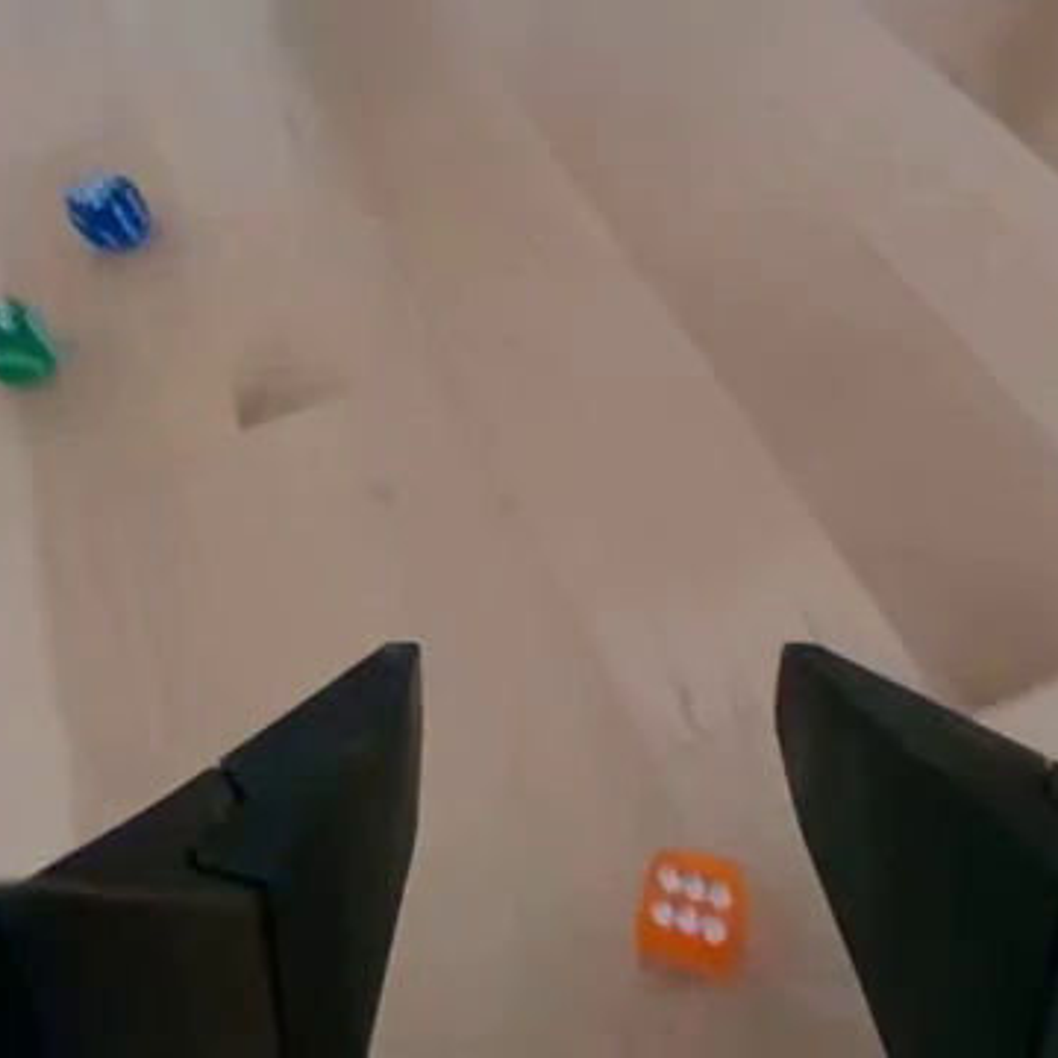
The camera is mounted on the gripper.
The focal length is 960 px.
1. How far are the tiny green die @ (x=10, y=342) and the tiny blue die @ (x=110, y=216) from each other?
Just about 1.7 inches.
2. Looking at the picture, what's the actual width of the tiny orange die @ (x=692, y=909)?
roughly 0.6 inches
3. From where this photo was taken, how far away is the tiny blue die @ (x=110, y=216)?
The tiny blue die @ (x=110, y=216) sits about 9.2 inches away.
